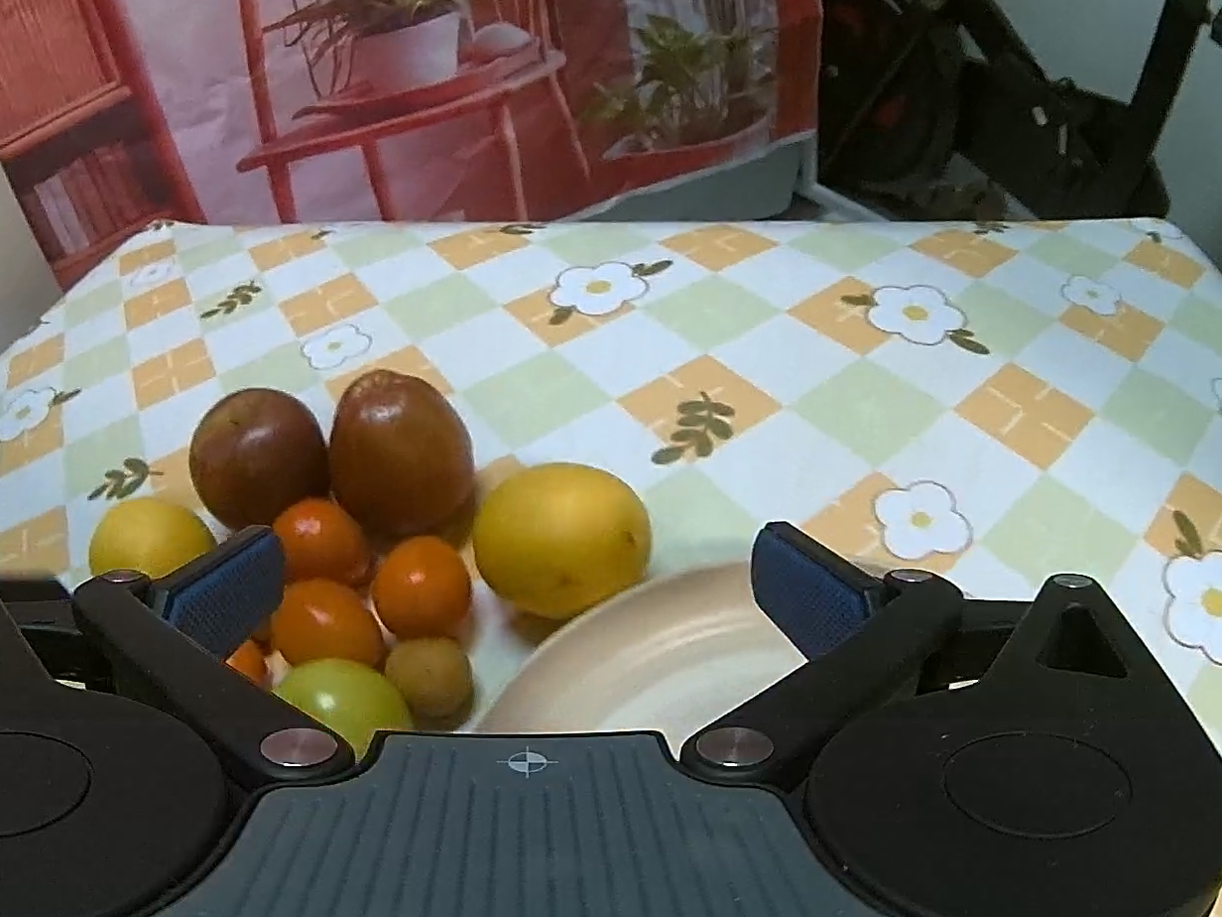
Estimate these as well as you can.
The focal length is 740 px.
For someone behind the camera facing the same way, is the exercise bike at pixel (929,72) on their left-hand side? no
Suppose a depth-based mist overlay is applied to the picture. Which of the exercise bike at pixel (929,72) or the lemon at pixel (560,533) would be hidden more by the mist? the exercise bike
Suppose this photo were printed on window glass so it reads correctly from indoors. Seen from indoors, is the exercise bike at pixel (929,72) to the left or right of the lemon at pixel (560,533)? right
